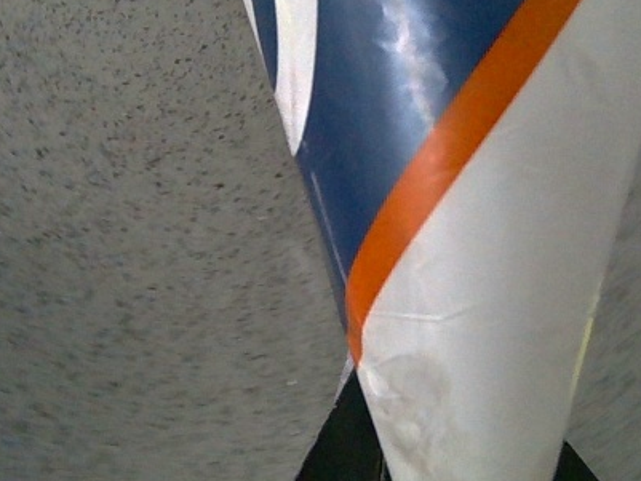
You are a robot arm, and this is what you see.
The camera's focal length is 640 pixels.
<question>I wonder if the surface at (72, 198) is further away from the camera than the can located at (481, 136). Write 1 for yes and 0 for no.</question>
<answer>1</answer>
<question>the depth at the surface at (83, 165) (inches)? A rough figure will do.</question>
<answer>11</answer>
<question>I'd like the distance from the camera to the surface at (93, 432). Give it in inches. A rough figure will do.</question>
<answer>10</answer>
<question>which is nearer, the surface at (585, 61) or the surface at (2, 261)</question>
<answer>surface at (585, 61)</answer>
<question>Distance from camera to the surface at (155, 15) minus distance to the surface at (286, 16): what is it (inches)? A rough figure will do.</question>
<answer>9</answer>
